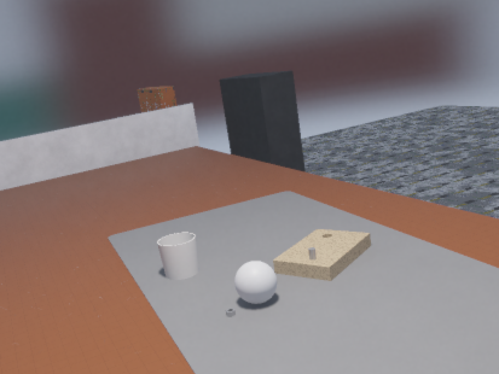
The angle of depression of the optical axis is 14 deg.
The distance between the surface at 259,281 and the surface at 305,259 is 100 millimetres.
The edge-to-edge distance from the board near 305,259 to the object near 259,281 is 50 millimetres.
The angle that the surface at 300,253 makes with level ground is 0 deg.
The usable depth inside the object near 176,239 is 45 millimetres.
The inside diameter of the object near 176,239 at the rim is 48 millimetres.
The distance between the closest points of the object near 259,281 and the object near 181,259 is 104 millimetres.
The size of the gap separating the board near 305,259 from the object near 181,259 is 104 millimetres.
